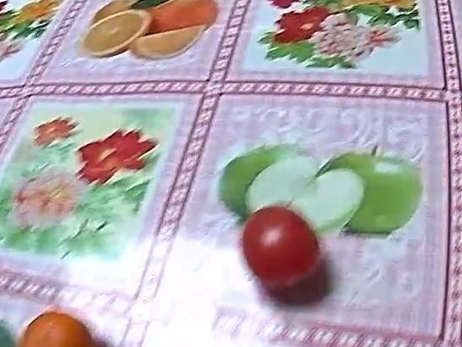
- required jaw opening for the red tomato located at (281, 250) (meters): 0.027
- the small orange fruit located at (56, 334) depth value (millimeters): 189
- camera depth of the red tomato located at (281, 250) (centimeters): 18.2
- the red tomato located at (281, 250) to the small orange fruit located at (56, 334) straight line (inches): 3.5
